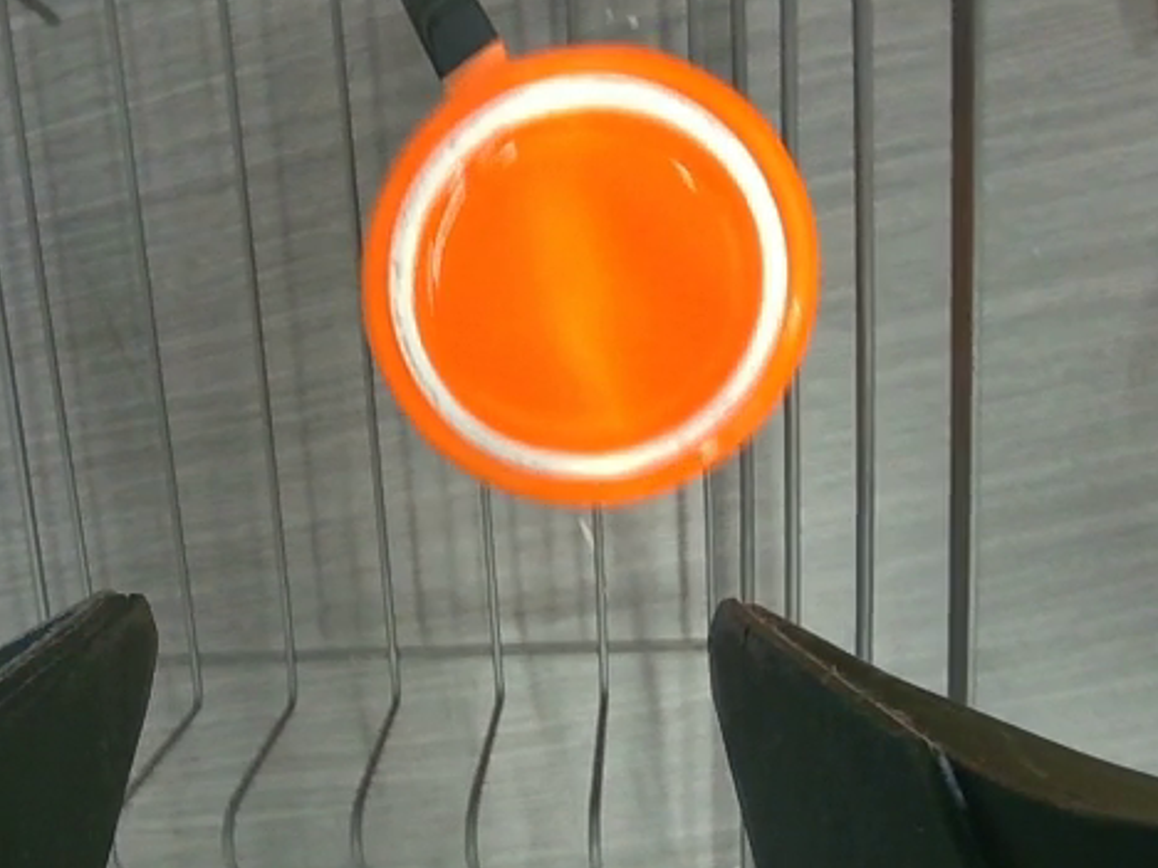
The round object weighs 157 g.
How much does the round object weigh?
The round object weighs 157 g.
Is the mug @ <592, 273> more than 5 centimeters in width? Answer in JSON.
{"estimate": true}
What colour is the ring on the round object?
White
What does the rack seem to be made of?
The rack seems to be made of metal wire.
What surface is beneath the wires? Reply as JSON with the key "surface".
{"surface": "grey, streaky flat surface"}
